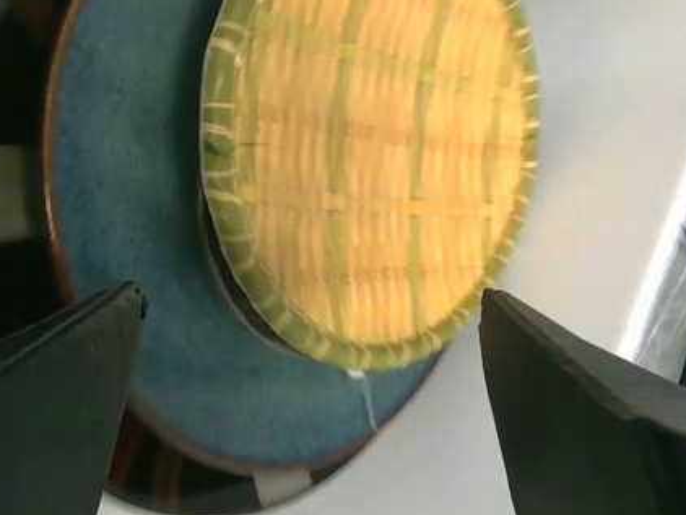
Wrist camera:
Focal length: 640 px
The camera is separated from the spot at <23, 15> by 155 millimetres.
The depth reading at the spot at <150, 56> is 181 millimetres.
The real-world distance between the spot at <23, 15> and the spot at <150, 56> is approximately 36 millimetres.
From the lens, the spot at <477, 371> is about 288 millimetres away.
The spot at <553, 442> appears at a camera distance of 101 millimetres.
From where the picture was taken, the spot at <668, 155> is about 273 millimetres away.
